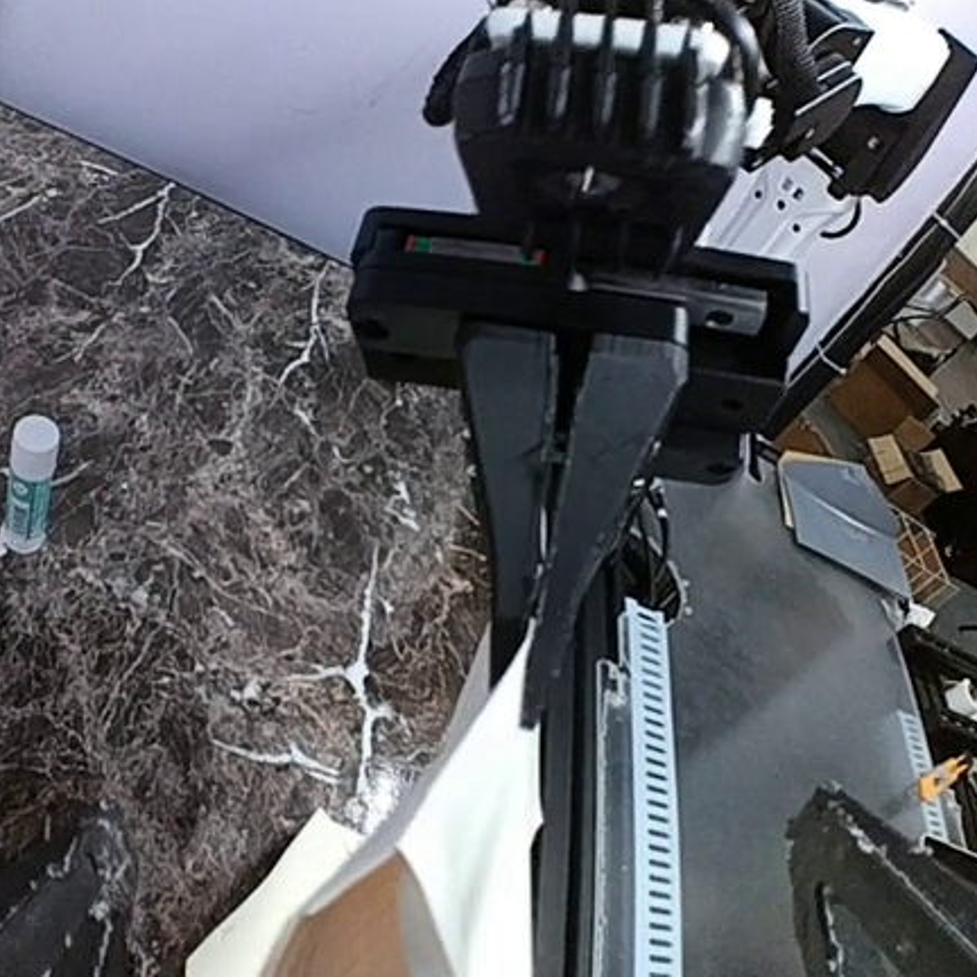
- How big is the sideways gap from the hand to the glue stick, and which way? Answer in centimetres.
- Left: 20.1 cm
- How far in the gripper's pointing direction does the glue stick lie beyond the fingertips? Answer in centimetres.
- 23.9 cm
